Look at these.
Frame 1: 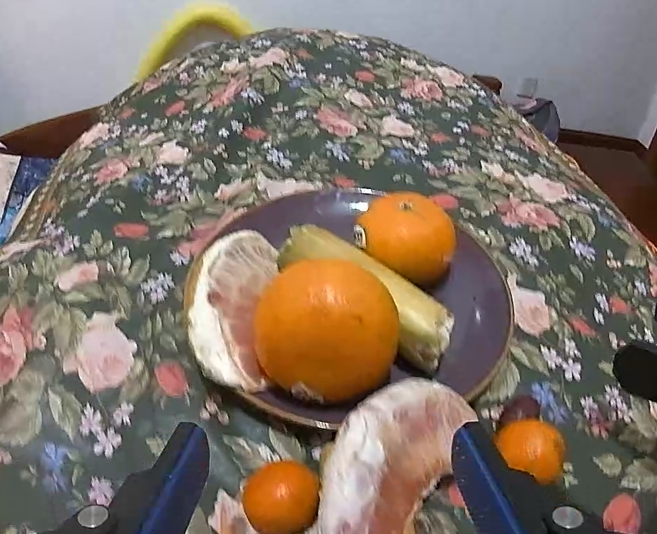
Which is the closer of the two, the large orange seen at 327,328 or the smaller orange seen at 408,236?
the large orange
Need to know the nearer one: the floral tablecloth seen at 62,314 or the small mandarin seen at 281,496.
the small mandarin
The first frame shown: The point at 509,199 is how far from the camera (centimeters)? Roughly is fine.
38 cm
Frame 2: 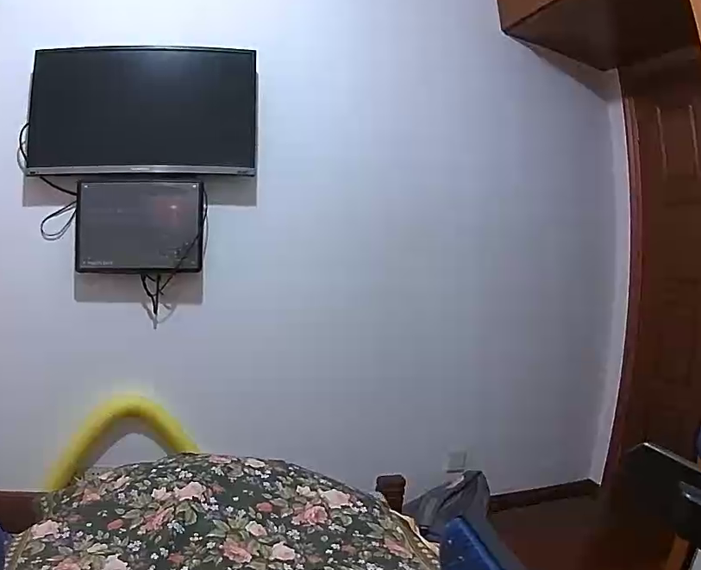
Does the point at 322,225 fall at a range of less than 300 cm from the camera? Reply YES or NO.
YES
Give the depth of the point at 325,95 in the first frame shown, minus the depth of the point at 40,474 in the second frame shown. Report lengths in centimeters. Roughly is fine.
-99 cm
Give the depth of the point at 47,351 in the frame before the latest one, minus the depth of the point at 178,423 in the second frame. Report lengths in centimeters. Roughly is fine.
-145 cm
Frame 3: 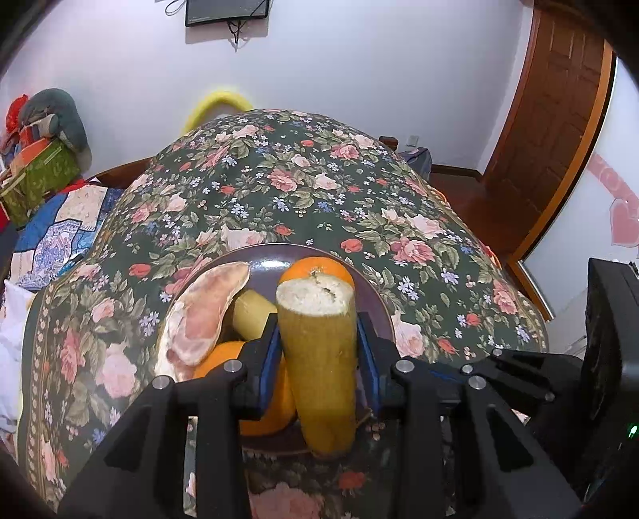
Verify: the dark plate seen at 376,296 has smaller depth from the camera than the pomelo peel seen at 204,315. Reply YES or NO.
NO
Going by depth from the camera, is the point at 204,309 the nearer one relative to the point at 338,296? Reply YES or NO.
NO
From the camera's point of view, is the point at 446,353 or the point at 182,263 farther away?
the point at 182,263
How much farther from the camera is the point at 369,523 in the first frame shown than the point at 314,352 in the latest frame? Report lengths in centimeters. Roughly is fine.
3 cm
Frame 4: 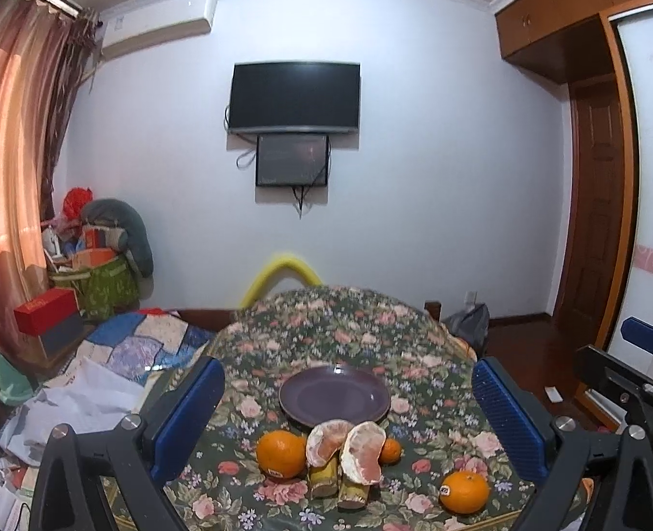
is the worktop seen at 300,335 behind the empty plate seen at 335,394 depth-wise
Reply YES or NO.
YES
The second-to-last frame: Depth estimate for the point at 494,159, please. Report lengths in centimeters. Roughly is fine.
164 cm
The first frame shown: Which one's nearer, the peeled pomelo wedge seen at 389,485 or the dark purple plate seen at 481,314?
the peeled pomelo wedge
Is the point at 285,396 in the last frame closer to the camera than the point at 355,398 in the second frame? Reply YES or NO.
YES
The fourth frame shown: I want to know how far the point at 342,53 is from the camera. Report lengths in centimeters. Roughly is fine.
147 cm
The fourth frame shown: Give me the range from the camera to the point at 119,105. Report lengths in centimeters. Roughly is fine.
142 cm
